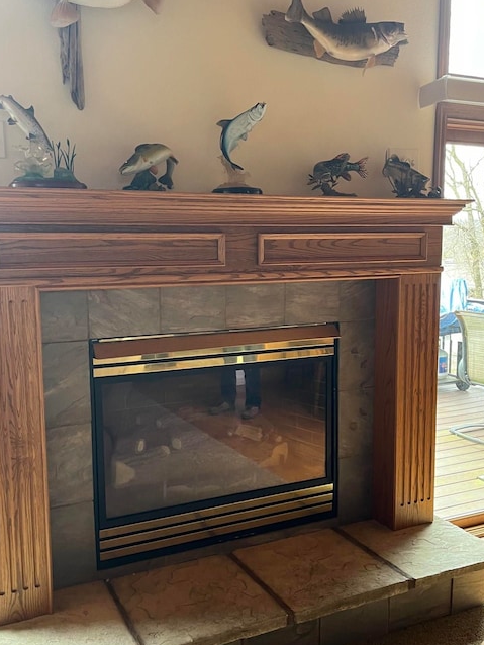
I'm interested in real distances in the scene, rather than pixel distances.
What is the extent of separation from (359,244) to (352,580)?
1.13 meters

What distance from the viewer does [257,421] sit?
237 centimetres

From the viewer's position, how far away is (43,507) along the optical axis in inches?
72.8

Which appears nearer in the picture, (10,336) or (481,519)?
(10,336)

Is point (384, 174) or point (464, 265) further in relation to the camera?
point (464, 265)

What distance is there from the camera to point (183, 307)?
7.00ft

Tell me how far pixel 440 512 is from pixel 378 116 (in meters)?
1.78

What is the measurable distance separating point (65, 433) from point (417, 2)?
204 centimetres

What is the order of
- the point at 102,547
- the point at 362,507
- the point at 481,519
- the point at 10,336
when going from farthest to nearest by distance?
1. the point at 481,519
2. the point at 362,507
3. the point at 102,547
4. the point at 10,336

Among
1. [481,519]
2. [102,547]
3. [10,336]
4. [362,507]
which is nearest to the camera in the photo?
[10,336]

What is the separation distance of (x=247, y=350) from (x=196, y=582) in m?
0.79

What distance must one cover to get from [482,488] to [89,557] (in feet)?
6.34

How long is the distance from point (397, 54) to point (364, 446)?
1511 mm

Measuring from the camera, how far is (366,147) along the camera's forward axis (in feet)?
7.91

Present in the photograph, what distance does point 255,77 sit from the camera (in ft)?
7.16

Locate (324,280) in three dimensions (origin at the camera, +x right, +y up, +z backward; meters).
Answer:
(0.29, 0.14, -2.22)

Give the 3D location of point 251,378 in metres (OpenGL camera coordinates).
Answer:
(0.03, -0.20, -2.31)

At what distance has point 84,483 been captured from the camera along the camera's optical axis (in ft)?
6.72

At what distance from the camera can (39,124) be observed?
183 centimetres

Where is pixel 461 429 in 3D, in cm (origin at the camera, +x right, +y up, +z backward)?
(104, -51, -304)

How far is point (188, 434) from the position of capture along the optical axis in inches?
88.4

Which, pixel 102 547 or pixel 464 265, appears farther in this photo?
pixel 464 265

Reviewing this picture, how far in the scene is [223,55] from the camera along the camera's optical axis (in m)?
2.12
